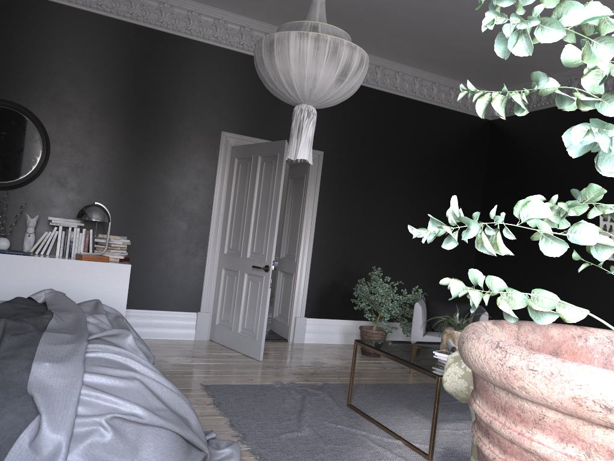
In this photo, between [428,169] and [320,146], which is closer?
[320,146]

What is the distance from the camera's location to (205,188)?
6.38 m

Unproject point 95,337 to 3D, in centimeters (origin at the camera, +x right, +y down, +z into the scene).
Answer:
(-114, 52, 285)

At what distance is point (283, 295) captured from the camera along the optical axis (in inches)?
290

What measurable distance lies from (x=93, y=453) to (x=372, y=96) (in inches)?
242

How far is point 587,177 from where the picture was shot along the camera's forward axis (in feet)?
21.6

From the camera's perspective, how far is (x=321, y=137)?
6994 millimetres

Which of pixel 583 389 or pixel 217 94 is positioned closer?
pixel 583 389

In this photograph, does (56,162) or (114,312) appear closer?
(114,312)

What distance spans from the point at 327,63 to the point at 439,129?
4902 millimetres

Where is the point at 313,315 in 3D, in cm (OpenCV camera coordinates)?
(9, 99, 708)

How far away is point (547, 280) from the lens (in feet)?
22.9

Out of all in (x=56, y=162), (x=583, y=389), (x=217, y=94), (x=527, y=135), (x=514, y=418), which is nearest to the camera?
(x=583, y=389)

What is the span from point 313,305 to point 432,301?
5.25 feet

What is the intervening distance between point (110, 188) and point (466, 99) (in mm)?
5226

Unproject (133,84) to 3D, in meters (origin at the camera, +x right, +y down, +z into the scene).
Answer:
(-1.95, -1.75, 5.97)

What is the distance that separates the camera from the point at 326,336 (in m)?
7.13

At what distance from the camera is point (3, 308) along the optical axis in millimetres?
3076

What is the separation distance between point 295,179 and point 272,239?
195 centimetres

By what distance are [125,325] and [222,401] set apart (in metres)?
1.10

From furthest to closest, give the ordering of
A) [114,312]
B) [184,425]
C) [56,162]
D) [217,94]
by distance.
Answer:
[217,94]
[56,162]
[114,312]
[184,425]

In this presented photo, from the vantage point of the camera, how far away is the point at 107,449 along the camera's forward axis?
2.14 meters

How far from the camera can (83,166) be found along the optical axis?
5.80 meters
